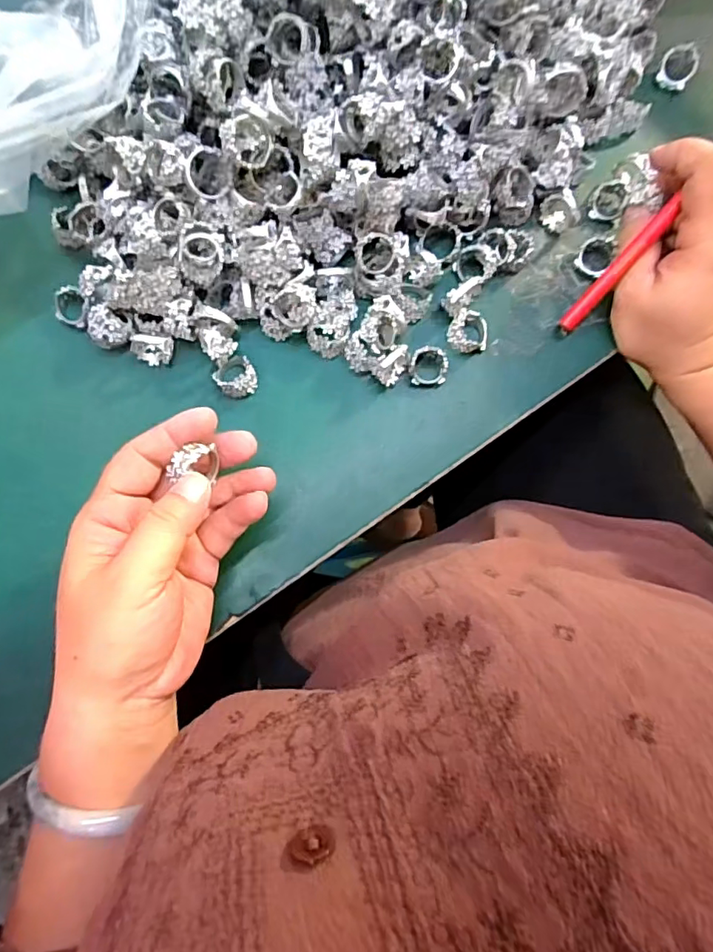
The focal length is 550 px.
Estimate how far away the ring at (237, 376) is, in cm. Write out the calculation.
Edges: (211, 376), (257, 377)
Actual size ≈ 2.6 cm
Size in pixels = √((257 - 211)² + (377 - 376)²) = 46 px
Depth = focal length · actual size / size in pixels = 550 · 2.6 / 46 = 31.1 cm
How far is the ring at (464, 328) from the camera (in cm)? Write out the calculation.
Edges: (467, 308), (467, 354)
Actual size ≈ 2.7 cm
Size in pixels = 354 - 308 = 46 px
Depth = focal length · actual size / size in pixels = 550 · 2.7 / 46 = 32.3 cm
